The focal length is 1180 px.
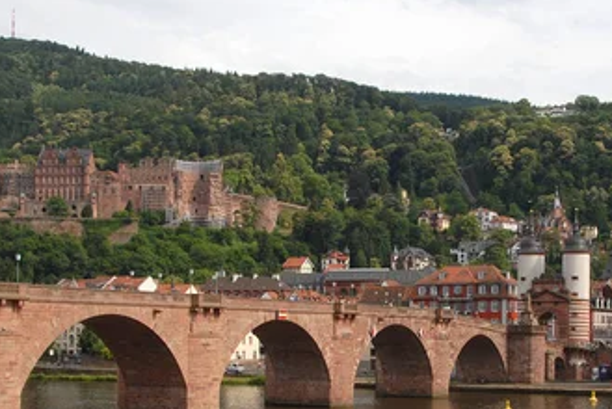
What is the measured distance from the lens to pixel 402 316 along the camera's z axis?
76.3m

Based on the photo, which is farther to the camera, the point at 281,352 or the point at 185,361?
the point at 281,352

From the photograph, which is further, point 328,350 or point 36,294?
point 328,350

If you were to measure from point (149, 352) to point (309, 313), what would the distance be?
12.2 meters

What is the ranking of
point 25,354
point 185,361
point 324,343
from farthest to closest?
point 324,343
point 185,361
point 25,354

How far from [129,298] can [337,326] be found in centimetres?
1916

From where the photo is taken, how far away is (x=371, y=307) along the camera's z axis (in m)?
71.4

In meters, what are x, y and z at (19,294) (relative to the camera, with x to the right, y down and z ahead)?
(-10.96, 3.49, 45.93)

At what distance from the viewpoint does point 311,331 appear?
214 ft

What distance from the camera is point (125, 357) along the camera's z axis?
56.9m

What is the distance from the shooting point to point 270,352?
70308mm

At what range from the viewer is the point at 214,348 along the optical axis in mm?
56581

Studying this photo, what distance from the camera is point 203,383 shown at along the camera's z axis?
56534 millimetres

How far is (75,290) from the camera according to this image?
48.4 meters

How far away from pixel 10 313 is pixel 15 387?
114 inches

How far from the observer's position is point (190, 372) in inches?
2211

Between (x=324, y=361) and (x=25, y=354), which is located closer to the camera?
(x=25, y=354)

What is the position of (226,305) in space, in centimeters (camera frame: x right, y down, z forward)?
(-389, 495, 5756)

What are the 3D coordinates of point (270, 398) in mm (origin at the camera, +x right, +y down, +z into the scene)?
(-2131, 11691, 70539)

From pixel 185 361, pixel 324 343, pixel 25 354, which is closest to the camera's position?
pixel 25 354

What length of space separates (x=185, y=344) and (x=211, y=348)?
1595 millimetres

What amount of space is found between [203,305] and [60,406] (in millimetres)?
18758

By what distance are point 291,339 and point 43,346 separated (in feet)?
74.3
